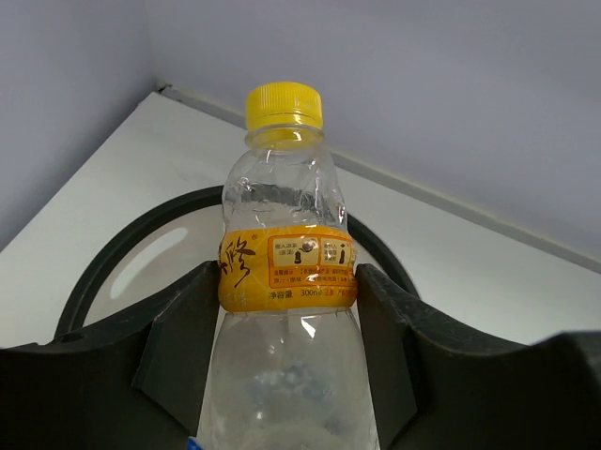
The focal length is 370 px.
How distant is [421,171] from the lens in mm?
582

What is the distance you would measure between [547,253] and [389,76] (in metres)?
0.383

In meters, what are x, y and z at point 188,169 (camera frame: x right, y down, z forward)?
(-0.166, -0.089, 0.531)

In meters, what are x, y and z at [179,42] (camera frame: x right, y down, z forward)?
(-0.185, -0.282, 0.547)

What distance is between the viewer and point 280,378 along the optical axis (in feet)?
0.399

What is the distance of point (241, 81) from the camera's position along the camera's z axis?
56.4 centimetres

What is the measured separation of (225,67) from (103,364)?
569 mm

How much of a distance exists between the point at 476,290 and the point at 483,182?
0.542ft

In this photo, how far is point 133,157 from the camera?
0.522 m

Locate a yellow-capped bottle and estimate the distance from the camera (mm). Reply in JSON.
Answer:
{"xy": [282, 178], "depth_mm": 138}

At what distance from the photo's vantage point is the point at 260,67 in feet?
1.752

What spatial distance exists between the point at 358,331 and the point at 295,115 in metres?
0.087

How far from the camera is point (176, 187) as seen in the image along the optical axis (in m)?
0.511

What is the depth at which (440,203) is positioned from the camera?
1.960ft

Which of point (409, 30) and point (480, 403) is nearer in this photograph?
point (480, 403)

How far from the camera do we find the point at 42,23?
382mm

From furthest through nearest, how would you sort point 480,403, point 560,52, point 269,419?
point 560,52 → point 269,419 → point 480,403

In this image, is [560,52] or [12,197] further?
[12,197]
